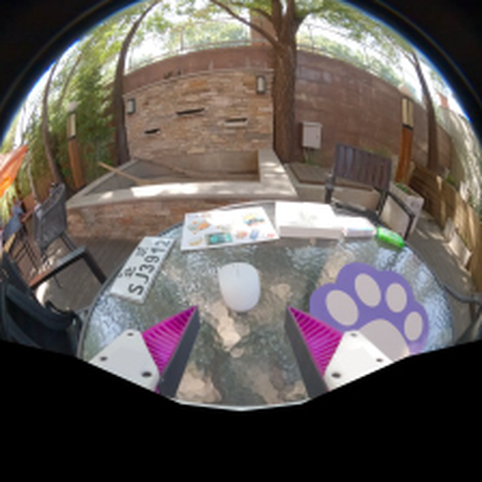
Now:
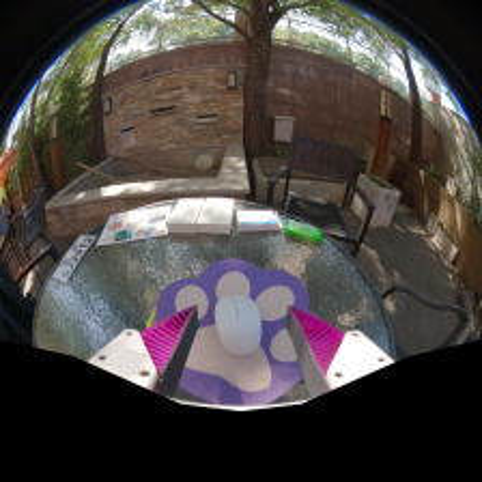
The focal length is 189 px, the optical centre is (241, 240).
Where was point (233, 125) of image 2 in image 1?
[263, 130]
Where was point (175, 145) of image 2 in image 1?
[203, 148]
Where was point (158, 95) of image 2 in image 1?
[184, 97]
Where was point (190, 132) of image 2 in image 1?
[219, 136]
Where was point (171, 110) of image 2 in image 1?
[199, 113]
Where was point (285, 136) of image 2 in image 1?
[313, 142]
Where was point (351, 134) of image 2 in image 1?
[374, 141]
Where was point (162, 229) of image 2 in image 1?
[270, 232]
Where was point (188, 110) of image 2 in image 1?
[216, 114]
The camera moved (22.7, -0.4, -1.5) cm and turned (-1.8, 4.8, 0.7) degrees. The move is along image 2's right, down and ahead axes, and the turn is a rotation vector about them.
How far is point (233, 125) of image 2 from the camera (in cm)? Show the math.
Same point in image 1: (263, 130)
Lens distortion: too large to triangulate
Estimated depth ~ 253.3 cm
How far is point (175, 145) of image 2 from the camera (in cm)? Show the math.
Same point in image 1: (203, 148)
Lens distortion: too large to triangulate
Estimated depth ~ 268.1 cm
